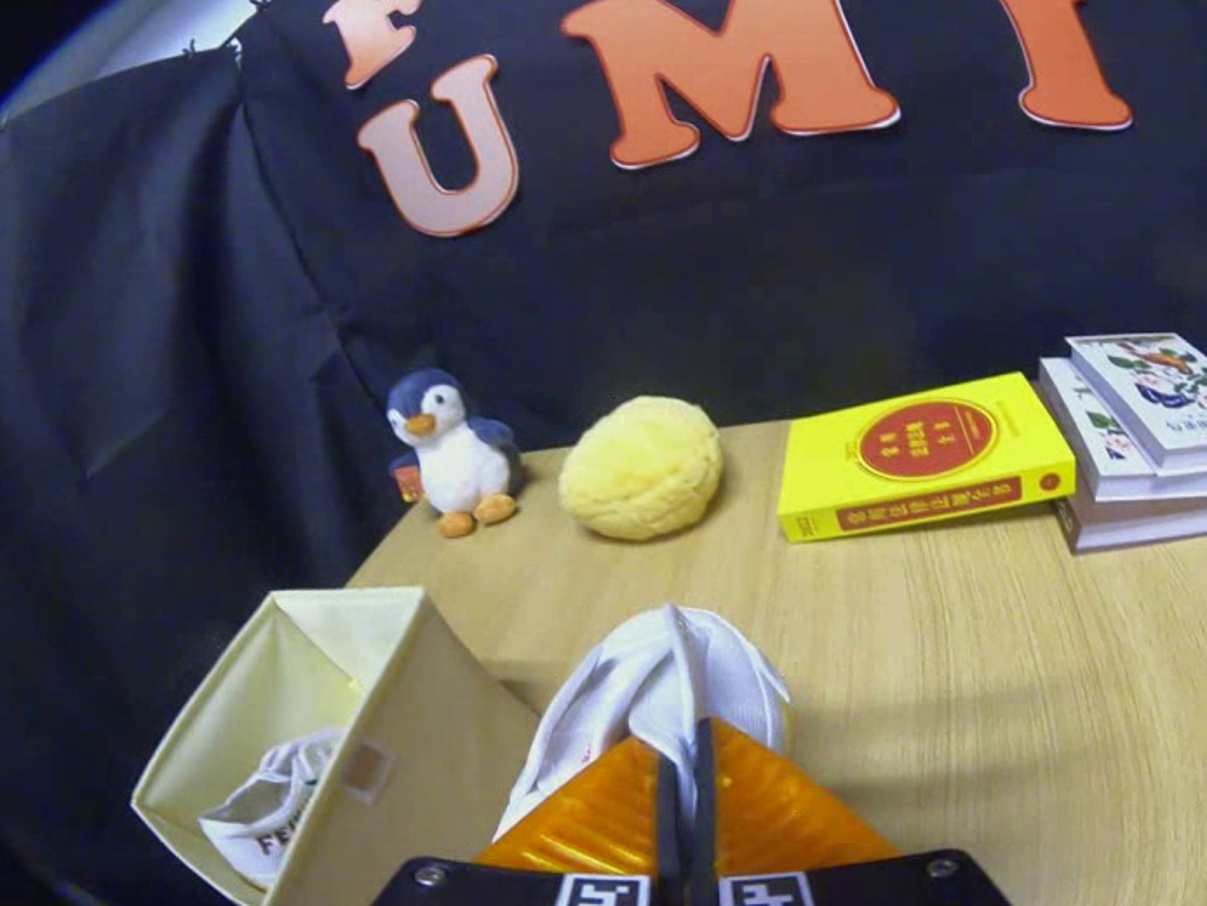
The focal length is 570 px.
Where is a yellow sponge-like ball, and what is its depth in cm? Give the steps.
Location: (640, 471)
Edges: (559, 468), (723, 468)
Size in the image = 723 - 559 = 164 px
Real size ≈ 16.2 cm
Distance from the camera = focal length × real size / size in the image = 570 × 16.2 / 164 = 56.3 cm
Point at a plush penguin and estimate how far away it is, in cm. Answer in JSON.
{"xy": [451, 450], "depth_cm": 65.9}
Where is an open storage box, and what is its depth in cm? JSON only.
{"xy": [422, 709], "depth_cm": 29.0}
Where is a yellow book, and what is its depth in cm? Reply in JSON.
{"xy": [923, 455], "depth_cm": 47.5}
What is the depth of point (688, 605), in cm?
47.7
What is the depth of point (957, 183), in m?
0.504
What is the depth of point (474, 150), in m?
0.641
